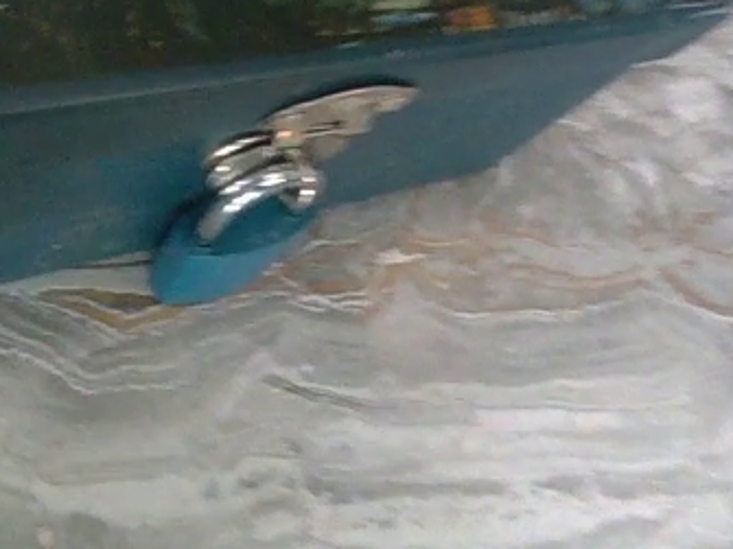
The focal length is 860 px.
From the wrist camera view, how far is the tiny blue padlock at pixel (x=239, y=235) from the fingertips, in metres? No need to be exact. Roughly 0.06 m.
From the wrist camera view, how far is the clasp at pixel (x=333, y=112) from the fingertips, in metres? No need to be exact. Roughly 0.05 m.
